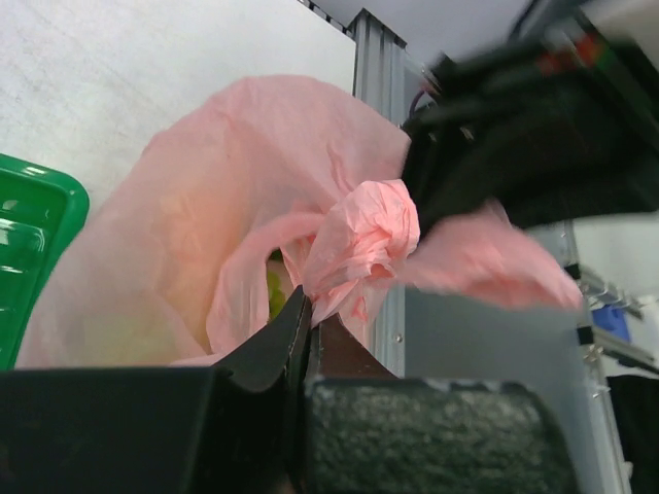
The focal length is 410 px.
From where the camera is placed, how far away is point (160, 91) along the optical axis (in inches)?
14.33

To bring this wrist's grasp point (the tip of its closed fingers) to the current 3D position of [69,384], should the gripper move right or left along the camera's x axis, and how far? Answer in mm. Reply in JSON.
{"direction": "left", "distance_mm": 16}

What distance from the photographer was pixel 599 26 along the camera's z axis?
0.122m

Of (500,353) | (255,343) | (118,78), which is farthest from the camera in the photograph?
(500,353)

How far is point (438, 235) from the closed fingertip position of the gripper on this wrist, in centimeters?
6.5

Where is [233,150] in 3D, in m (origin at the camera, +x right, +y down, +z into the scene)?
(-0.060, -0.064, 0.257)

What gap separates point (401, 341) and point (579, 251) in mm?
586

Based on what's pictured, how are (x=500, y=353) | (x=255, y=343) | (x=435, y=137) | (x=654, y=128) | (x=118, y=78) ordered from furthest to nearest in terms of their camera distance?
(x=500, y=353) > (x=118, y=78) > (x=435, y=137) > (x=654, y=128) > (x=255, y=343)

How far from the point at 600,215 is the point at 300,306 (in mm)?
115

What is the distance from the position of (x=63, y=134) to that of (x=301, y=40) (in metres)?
0.316

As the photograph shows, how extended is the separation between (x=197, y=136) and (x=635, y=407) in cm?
90.9

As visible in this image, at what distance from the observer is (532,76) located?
132mm

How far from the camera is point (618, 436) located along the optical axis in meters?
0.637

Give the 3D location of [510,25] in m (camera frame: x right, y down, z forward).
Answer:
(0.279, -0.345, 0.610)

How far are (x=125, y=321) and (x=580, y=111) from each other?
22.7cm

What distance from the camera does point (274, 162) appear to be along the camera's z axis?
0.246 m

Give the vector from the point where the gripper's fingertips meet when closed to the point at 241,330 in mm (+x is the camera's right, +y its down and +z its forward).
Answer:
(-43, 27, 76)

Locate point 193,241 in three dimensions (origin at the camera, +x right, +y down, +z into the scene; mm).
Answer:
(-83, -6, 250)

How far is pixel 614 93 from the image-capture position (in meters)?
0.117

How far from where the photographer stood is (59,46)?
322mm

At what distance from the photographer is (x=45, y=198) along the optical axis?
0.241 m

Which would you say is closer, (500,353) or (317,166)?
(317,166)

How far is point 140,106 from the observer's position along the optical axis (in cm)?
34.7

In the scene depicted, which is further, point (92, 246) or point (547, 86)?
point (92, 246)

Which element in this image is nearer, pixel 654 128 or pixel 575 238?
pixel 654 128

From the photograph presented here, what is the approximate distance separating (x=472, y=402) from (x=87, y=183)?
33.7 centimetres

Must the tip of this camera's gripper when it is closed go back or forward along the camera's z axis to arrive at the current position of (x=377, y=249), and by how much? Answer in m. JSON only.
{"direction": "back", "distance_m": 0.040}
